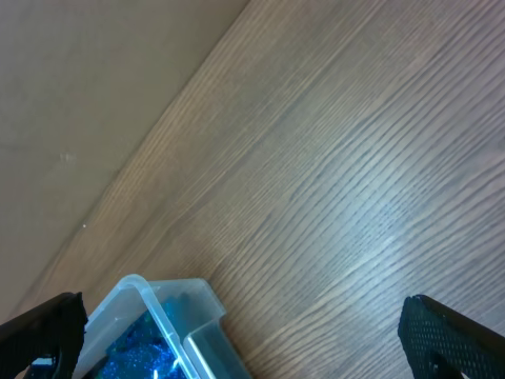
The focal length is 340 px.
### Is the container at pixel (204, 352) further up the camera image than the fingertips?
No

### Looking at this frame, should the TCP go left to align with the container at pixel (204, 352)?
Yes

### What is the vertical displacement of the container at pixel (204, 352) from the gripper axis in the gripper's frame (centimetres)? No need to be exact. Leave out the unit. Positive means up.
-27

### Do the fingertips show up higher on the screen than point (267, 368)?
Yes

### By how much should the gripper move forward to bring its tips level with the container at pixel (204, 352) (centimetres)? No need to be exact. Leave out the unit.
21

